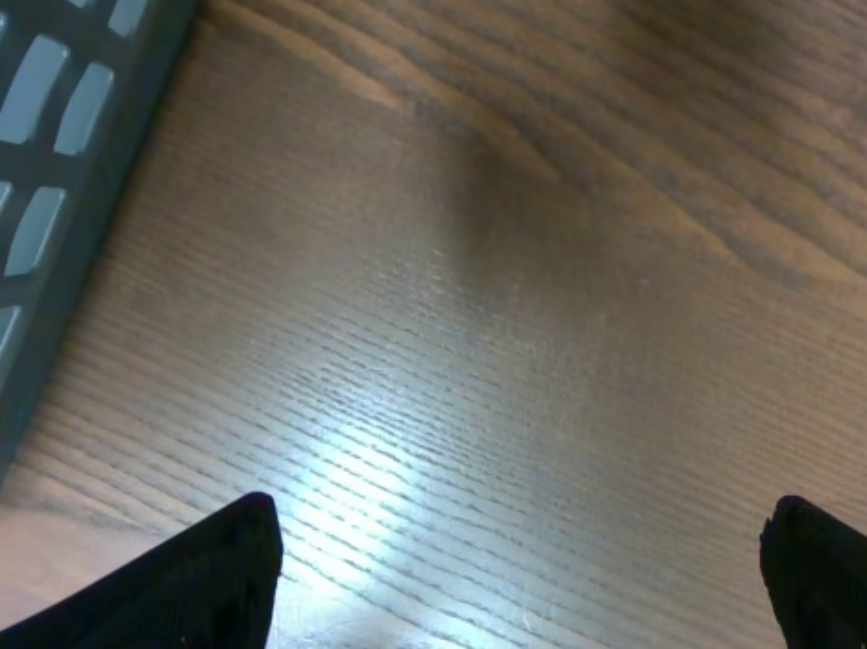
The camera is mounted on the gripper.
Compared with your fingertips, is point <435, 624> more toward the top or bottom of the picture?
bottom
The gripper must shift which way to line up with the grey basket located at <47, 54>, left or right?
left
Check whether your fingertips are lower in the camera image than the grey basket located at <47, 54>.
yes
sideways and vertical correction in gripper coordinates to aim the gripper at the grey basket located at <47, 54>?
left 11.0 cm; up 6.6 cm
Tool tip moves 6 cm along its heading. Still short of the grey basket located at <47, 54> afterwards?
yes
